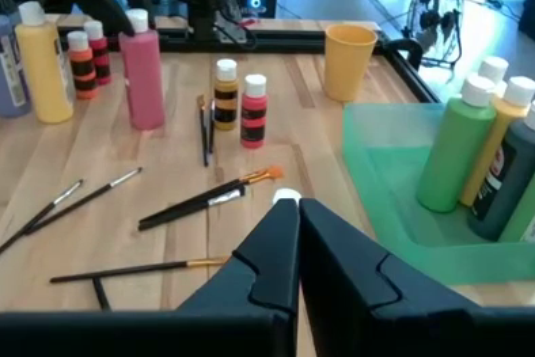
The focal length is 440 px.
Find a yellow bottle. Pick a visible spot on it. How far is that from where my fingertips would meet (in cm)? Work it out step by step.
Where the fingertips would meet: pixel (304, 220), depth ≈ 10.9 cm
Yellow bottle: pixel (512, 103), depth ≈ 46.0 cm
Ahead = object depth − fingertip depth = 46.0 − 10.9 = 35.1 cm
Right of the fingertips ≈ 25.4 cm
Down from the fingertips ≈ -6.2 cm
Straight-line distance = √(ahead² + right² + down²) = √(35.1² + 25.4² + (-6.2)²) = 43.8 cm
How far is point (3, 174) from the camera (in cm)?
52.8
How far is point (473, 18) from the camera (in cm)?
359.6
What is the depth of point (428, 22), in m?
2.524
